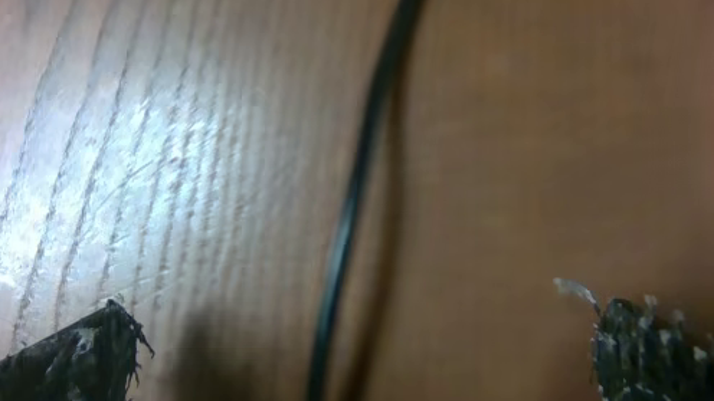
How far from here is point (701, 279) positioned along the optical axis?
11.4 cm

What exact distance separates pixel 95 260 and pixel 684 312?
0.472 feet

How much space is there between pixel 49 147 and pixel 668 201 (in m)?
0.159

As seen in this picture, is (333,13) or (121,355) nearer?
(121,355)

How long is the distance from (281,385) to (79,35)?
0.350 ft

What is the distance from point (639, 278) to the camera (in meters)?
0.114

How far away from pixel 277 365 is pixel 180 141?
0.061m

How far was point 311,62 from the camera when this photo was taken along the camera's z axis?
122 mm

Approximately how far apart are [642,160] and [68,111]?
14.9 centimetres

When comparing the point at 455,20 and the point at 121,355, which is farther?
the point at 455,20

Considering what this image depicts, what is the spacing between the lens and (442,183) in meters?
0.117

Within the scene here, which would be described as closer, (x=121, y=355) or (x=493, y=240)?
(x=121, y=355)

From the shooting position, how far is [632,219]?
0.380 feet

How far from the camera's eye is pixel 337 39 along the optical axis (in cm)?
12.3

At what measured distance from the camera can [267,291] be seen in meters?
0.114

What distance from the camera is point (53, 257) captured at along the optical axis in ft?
0.380

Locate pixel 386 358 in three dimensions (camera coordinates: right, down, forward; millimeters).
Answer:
(7, 37, 112)

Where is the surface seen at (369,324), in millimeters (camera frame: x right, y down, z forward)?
(3, 29, 113)

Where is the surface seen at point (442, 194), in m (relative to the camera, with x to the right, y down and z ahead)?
(0.021, -0.002, 0.117)

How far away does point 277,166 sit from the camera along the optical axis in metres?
0.119

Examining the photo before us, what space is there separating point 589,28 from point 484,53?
2.9 centimetres
